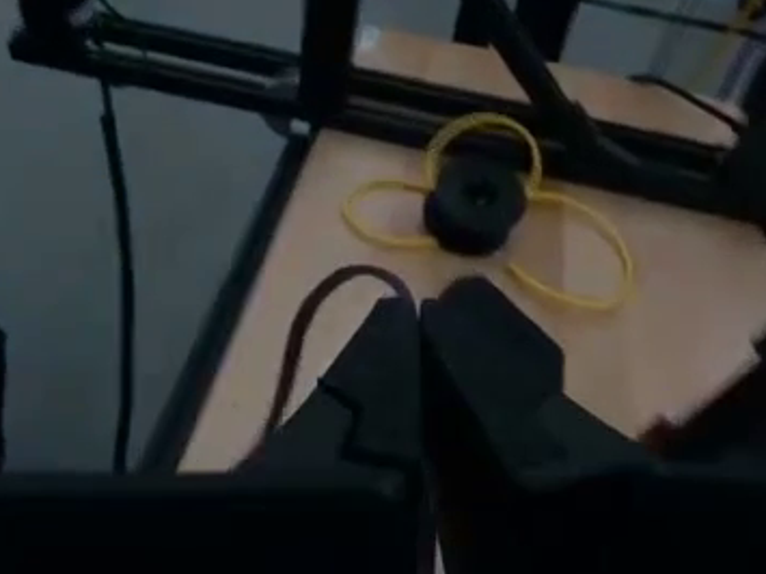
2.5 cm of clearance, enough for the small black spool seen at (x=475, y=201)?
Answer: Nope
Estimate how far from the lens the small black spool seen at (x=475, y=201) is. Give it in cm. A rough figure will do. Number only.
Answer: 50
